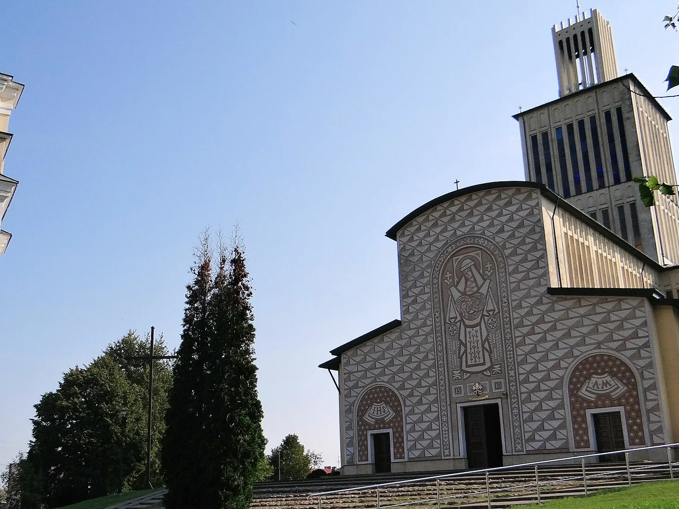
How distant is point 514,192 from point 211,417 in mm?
18280

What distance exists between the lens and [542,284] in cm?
2473

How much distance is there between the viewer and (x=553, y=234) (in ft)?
85.1

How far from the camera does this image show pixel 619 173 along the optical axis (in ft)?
150

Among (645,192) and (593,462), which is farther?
(593,462)

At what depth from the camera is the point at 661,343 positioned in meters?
22.4

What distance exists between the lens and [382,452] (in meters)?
26.5

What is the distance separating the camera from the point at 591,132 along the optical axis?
4770 centimetres

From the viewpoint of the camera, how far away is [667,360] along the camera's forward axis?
2213 centimetres

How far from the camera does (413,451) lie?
25430 mm

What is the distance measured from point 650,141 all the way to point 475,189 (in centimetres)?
2574

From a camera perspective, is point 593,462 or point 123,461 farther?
point 123,461

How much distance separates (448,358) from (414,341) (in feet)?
5.29

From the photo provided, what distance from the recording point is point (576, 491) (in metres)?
15.5

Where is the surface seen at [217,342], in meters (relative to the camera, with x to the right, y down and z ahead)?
(-2.20, 1.58, 12.01)

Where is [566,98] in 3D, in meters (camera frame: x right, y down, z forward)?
(15.99, -11.02, 49.07)

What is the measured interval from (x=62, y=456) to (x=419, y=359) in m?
25.2

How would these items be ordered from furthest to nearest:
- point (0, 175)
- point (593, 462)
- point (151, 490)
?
point (151, 490), point (593, 462), point (0, 175)

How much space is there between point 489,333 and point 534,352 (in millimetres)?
1836

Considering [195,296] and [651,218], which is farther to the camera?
[651,218]

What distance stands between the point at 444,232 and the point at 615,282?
8.42 meters

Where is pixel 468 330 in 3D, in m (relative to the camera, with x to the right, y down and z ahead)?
(4.87, 2.91, 25.81)

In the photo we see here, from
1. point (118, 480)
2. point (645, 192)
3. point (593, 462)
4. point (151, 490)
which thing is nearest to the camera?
point (645, 192)
